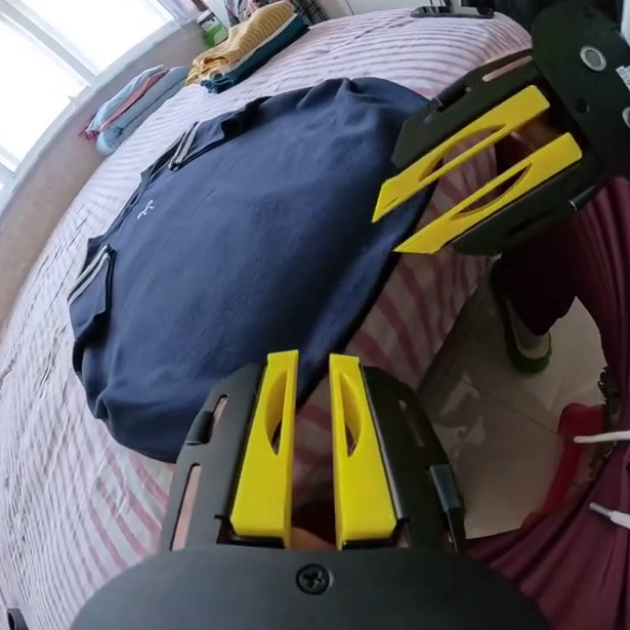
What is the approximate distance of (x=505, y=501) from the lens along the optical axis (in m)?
0.742

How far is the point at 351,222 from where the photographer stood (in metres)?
0.340

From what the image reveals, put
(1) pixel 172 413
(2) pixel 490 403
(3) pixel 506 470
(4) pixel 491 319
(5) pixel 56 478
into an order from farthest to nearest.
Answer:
(4) pixel 491 319 → (2) pixel 490 403 → (3) pixel 506 470 → (5) pixel 56 478 → (1) pixel 172 413

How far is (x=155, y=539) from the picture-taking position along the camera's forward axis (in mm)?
272

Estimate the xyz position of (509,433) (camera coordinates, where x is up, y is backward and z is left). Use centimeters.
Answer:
(-40.4, -85.0, -71.6)

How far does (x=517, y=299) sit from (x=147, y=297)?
100.8 centimetres

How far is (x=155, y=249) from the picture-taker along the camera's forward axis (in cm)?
54.0

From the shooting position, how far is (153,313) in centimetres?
43.7

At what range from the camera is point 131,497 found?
0.305 m

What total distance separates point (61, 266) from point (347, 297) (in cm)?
146.8

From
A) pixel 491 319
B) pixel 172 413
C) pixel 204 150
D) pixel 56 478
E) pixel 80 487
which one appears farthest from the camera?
pixel 491 319

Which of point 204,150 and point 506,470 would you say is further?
point 506,470

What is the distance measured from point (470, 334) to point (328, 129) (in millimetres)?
975

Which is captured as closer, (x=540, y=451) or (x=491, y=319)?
(x=540, y=451)

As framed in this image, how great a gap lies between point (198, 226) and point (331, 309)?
0.321m

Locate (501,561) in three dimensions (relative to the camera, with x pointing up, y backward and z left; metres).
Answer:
(-0.239, -0.184, -0.196)

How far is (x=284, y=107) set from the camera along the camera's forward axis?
572 millimetres

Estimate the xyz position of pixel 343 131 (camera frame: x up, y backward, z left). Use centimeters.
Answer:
(28.2, -39.9, -4.5)

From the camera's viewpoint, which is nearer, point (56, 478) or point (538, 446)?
point (56, 478)

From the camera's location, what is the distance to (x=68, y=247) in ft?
3.767

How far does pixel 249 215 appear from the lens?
0.410 m

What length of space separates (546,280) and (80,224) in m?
1.939

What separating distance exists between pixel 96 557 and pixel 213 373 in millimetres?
400
